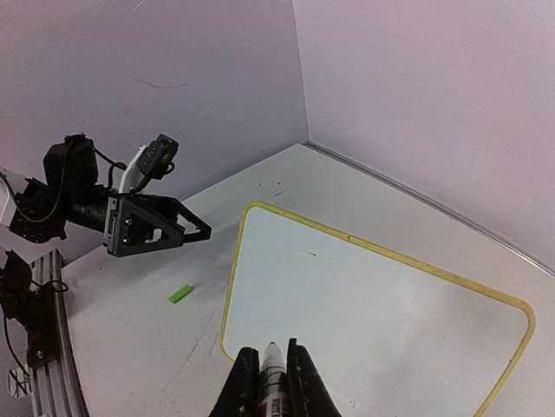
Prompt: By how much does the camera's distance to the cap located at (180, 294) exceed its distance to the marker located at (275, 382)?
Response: 0.390 metres.

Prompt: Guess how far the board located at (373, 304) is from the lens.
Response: 0.236 metres.

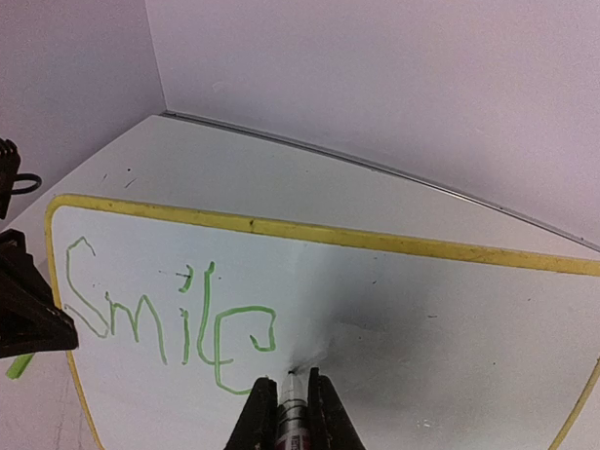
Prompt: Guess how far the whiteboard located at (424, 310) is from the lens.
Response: 0.128 metres.

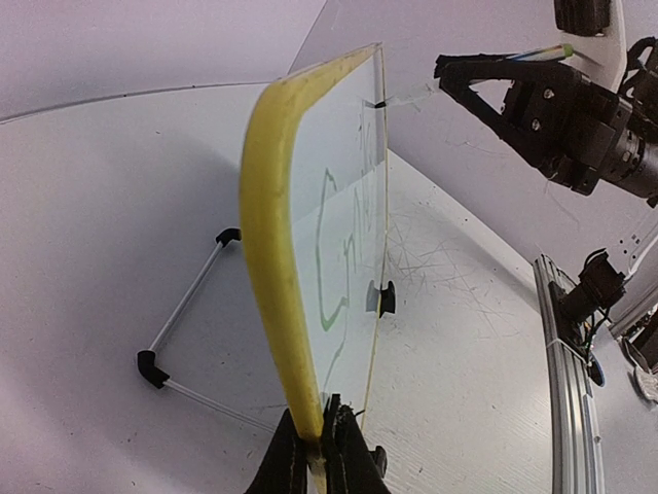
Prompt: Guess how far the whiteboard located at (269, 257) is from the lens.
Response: 0.052 metres.

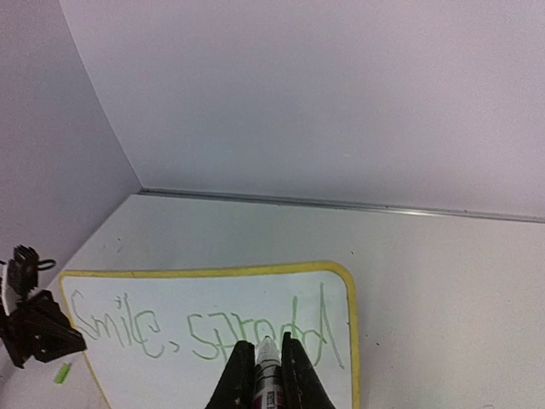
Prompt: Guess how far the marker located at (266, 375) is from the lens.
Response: 0.075 metres.

